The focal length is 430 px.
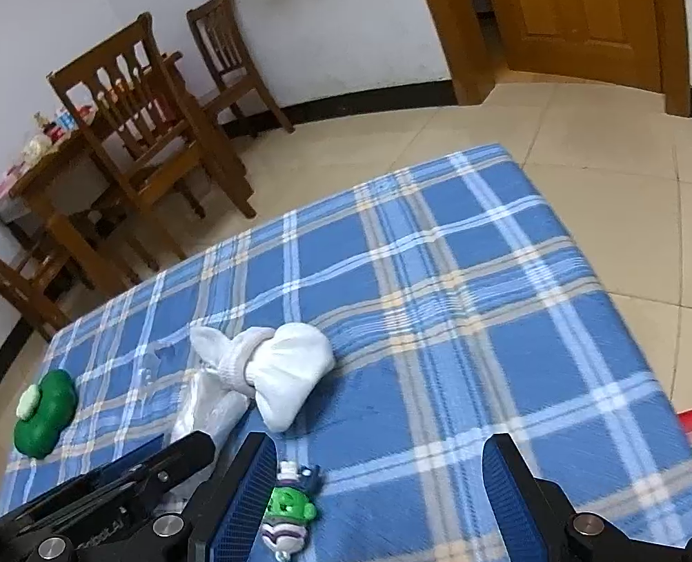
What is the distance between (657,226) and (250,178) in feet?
5.773

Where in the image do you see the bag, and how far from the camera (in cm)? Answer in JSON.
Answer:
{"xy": [203, 412], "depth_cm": 22.0}

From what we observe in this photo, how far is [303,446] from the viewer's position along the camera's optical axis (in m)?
0.208

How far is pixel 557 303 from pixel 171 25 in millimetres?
2767

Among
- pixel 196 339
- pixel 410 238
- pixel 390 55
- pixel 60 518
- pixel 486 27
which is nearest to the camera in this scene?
pixel 60 518

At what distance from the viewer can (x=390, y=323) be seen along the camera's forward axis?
0.797ft

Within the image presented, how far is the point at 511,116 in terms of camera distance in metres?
1.514

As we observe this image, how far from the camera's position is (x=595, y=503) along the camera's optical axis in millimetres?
129

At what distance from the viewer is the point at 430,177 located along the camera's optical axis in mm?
338

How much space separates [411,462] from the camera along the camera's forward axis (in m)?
0.178

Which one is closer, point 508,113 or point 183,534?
point 183,534

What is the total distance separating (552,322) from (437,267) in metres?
0.083

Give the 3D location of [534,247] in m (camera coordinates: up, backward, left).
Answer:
(0.022, -0.239, -0.112)

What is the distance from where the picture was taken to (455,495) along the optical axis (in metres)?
0.158

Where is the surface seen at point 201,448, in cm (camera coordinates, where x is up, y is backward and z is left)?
(-8.3, -19.6, 7.5)

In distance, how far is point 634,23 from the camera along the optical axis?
1181 mm

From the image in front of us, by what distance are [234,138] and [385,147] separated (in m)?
1.330

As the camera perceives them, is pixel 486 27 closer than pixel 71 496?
No
